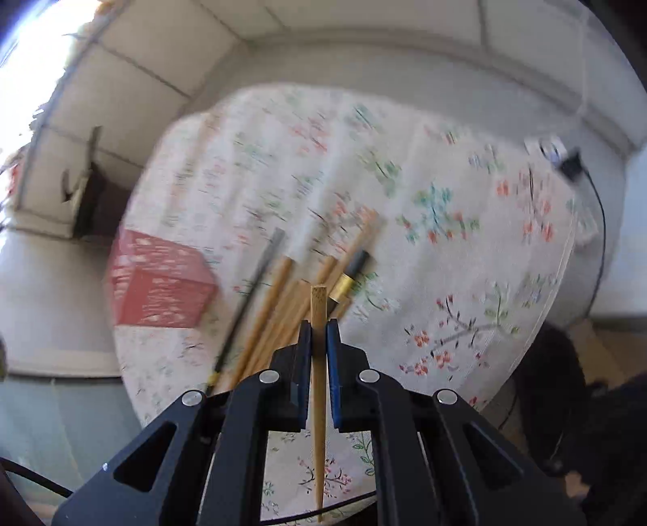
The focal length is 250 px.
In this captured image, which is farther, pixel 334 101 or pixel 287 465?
pixel 334 101

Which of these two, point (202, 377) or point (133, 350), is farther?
point (133, 350)

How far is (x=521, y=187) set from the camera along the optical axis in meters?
0.124

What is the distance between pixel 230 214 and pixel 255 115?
13.8 cm

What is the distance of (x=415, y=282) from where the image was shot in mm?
155

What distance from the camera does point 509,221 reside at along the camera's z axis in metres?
0.128

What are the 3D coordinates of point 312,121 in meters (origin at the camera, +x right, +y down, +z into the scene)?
(-0.007, -0.146, 0.219)

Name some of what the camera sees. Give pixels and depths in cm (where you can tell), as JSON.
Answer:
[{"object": "pink perforated holder", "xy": [158, 283], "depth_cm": 17.8}, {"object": "black cable", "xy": [604, 232]}, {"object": "gold band", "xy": [350, 275]}]

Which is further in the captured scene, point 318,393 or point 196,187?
point 196,187

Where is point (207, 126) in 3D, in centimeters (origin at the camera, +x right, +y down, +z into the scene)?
(-17.5, -22.1, 31.4)

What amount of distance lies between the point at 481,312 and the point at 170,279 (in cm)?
23.5

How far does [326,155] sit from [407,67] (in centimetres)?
54.7

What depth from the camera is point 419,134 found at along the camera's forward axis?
0.546 ft

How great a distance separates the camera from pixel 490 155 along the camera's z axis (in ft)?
0.451

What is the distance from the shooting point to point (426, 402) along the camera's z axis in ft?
0.215

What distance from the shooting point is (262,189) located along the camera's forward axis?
0.762 ft

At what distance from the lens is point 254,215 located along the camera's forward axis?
231mm

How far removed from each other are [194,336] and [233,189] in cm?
17.0
